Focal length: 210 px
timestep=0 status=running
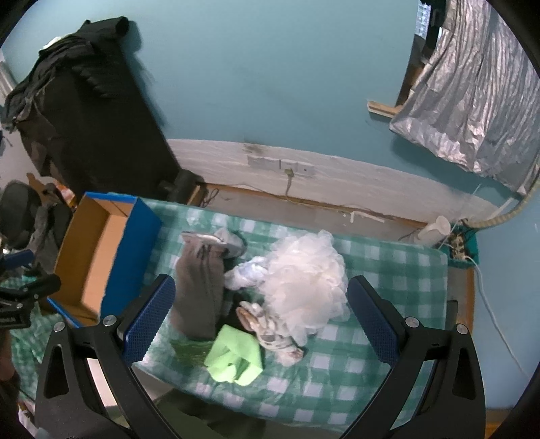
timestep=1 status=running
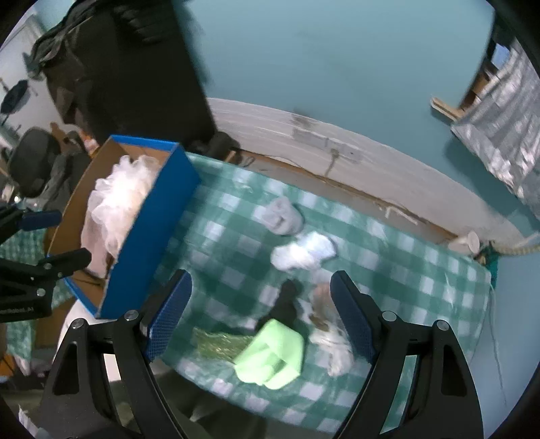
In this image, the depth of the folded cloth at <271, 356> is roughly 23.6 centimetres.
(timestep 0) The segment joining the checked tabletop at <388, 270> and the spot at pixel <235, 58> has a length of 82.0 centimetres.
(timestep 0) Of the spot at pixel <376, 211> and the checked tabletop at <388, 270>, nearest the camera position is the checked tabletop at <388, 270>.
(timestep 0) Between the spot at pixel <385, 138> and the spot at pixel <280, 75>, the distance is 50.3 centimetres.
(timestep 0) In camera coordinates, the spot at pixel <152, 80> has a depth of 71.4 centimetres.
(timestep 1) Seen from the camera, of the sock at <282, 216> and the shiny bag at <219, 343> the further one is the sock.
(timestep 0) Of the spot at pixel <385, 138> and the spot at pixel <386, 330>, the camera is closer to the spot at pixel <386, 330>.
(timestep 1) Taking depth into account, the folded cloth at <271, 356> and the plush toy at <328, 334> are 8.3 centimetres apart.
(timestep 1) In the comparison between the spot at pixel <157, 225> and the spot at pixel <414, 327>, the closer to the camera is the spot at pixel <414, 327>.
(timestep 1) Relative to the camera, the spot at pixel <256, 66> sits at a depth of 68.0 centimetres.
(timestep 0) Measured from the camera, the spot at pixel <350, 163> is 92.4 centimetres away.
